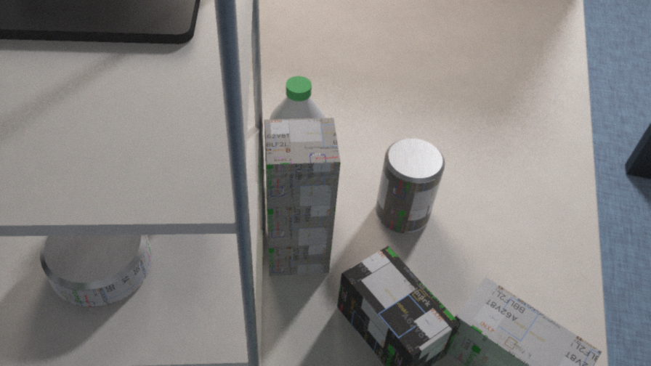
Distance of point column 156, row 327 from the lens (centimetres)? 50.2
does the can near column 409, row 185 sit further than 100 cm away from the lens
Answer yes or no. no
Find the depth of point column 420, row 213. Answer in centimetres. 78.3
I need the actual distance from point column 511, row 311 to the can near column 409, row 185, not the on-screen one. Answer in centimetres. 18.4
What distance separates the box near column 395, row 311 from the camera (centimetres)? 65.4
